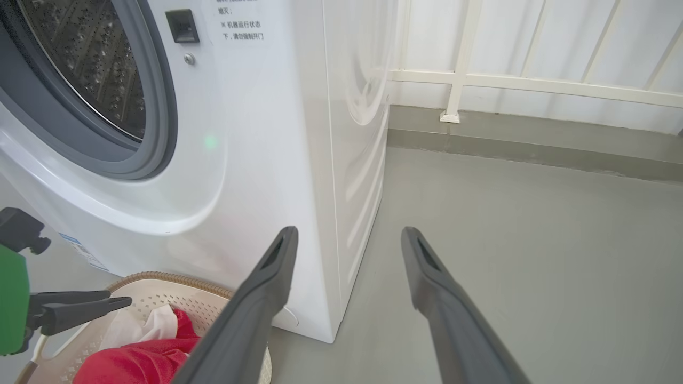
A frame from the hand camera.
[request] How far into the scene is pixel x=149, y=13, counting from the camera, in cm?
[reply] 19.3 cm
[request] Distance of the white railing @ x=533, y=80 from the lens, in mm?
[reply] 878 mm
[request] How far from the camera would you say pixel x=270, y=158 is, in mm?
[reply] 220 mm
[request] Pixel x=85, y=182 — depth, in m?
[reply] 0.382 m
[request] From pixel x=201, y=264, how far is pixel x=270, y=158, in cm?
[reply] 25.4 cm
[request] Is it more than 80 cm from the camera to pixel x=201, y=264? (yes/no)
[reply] No
